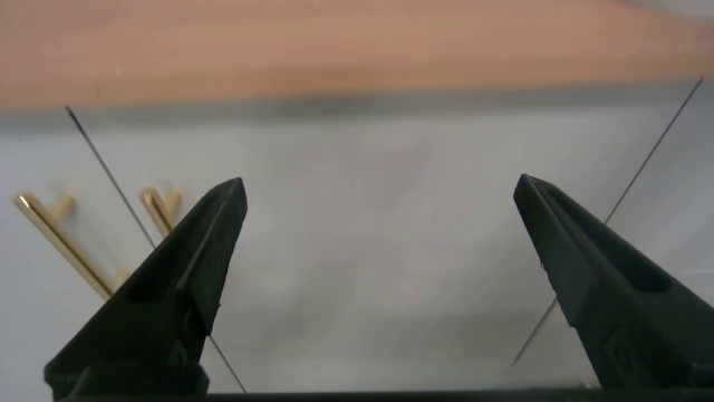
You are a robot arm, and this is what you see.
1. From where this photo was taken, how far away is the spot at pixel (678, 251)?
36.4 cm
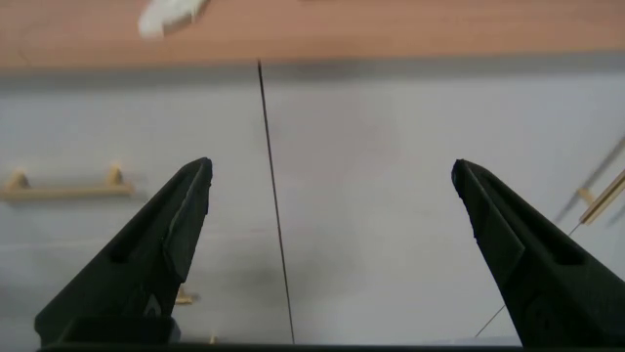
2. From where this photo was taken, how far away is the spot at pixel (552, 213)?
44.7 cm
